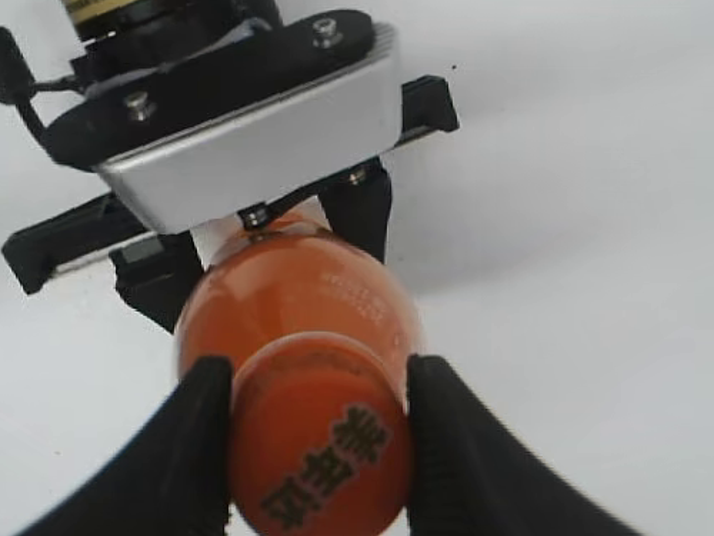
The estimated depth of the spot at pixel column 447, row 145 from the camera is 0.336 meters.
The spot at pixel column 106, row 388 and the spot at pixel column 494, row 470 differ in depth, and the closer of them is the spot at pixel column 494, row 470.
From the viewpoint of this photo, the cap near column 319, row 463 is 0.103 meters away.
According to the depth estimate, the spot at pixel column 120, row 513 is 0.074 meters from the camera.
